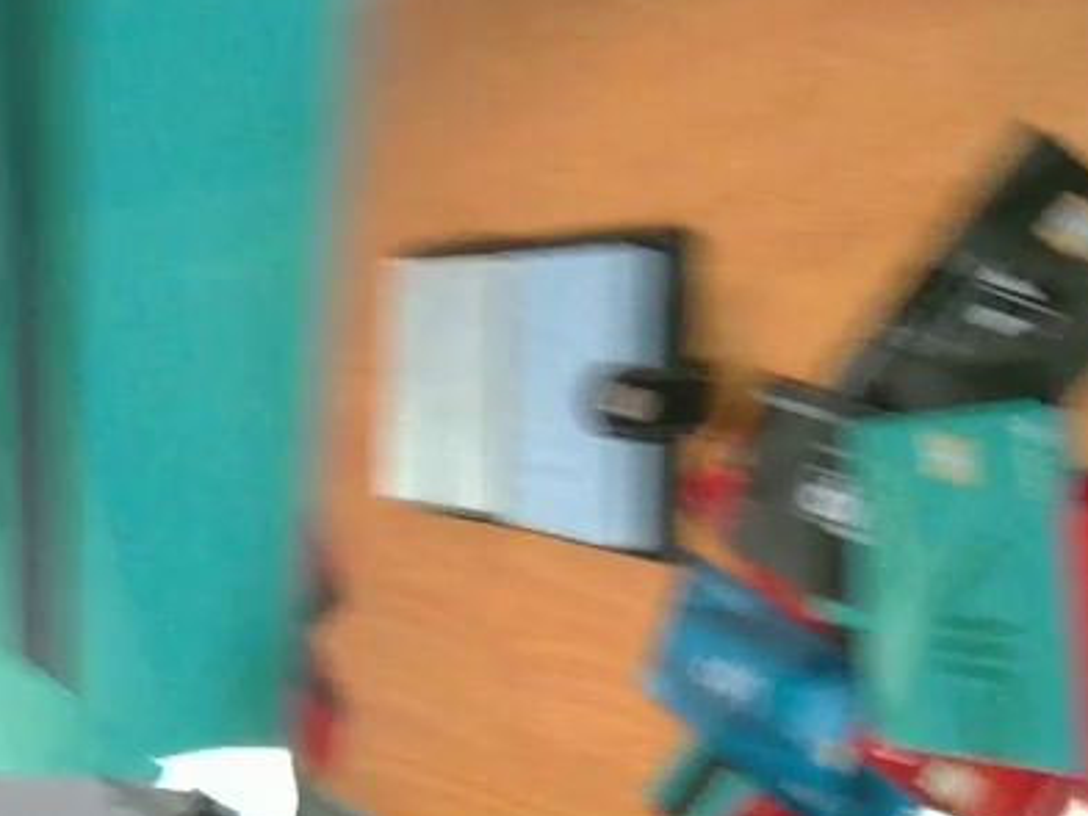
Would it be wrong to say the teal diamond-print card @ (959, 573) is in the left half of the picture?
Answer: yes
Poking the black cover @ (1058, 269) so it moves toward the image's vertical centre line: left or right side?
Answer: right
If this photo were flipped top to bottom, which half would the teal diamond-print card @ (959, 573) appear in, left or right?
Answer: right
